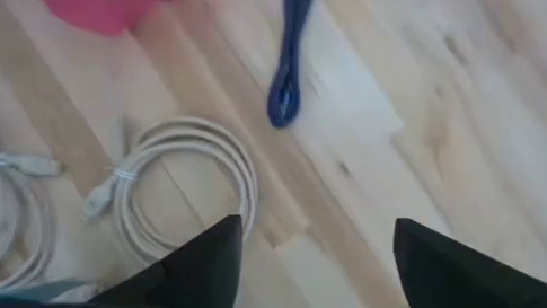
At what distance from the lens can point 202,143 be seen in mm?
365

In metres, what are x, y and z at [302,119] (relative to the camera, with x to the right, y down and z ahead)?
(0.029, -0.034, 0.363)

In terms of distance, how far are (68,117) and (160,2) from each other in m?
0.149

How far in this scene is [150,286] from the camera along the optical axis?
64 mm

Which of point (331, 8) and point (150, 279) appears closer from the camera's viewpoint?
point (150, 279)

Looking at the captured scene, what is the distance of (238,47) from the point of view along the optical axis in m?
0.369

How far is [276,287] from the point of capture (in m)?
0.361

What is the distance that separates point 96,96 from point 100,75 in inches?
0.87

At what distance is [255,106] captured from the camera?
0.366 m

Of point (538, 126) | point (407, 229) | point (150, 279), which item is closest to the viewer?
point (150, 279)

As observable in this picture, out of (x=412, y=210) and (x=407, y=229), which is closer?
(x=407, y=229)

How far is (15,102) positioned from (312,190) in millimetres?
316

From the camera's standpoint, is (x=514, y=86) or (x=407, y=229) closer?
(x=407, y=229)

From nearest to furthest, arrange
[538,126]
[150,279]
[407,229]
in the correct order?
[150,279], [407,229], [538,126]

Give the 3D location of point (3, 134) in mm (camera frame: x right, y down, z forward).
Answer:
(-275, -19, 381)

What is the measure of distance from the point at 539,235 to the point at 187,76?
38.1 cm

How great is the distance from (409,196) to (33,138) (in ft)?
1.259

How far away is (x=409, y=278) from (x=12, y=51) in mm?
437

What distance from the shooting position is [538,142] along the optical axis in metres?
0.348

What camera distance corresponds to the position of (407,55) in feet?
1.175

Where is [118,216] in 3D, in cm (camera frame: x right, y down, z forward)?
(-15.4, 6.2, 36.7)

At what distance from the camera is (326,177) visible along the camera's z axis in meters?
0.361

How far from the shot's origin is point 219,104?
1.210 ft
